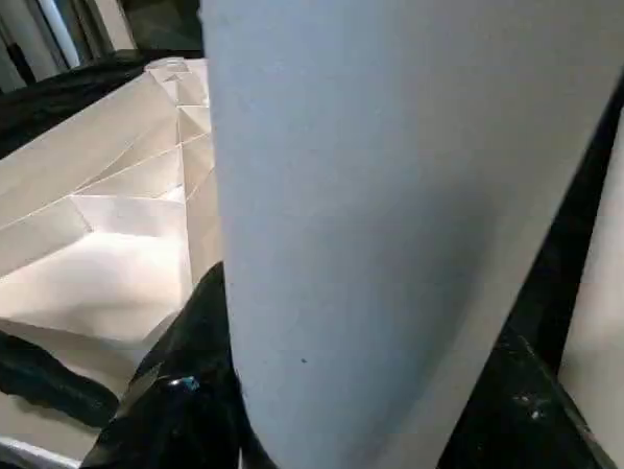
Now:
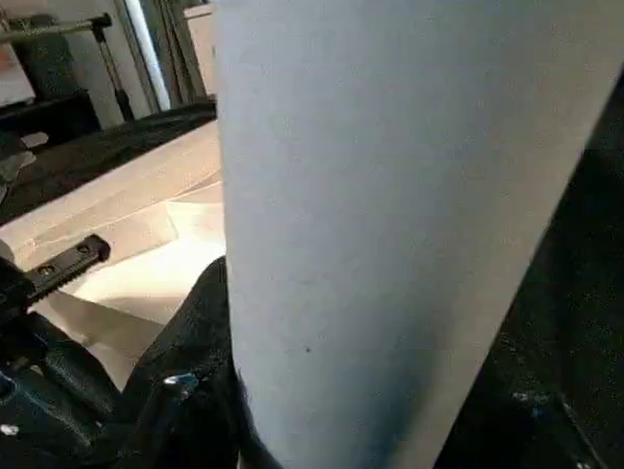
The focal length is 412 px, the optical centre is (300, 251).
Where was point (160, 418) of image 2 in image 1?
on the gripper
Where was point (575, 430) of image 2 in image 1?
on the gripper
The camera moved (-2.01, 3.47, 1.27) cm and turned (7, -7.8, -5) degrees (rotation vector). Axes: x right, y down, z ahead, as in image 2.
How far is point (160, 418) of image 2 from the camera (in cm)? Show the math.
Match in image 1: it moves with the camera, so can't triangulate
Estimated depth ≈ 5.9 cm
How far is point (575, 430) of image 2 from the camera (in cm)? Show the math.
Match in image 1: it moves with the camera, so can't triangulate
Estimated depth ≈ 5.9 cm
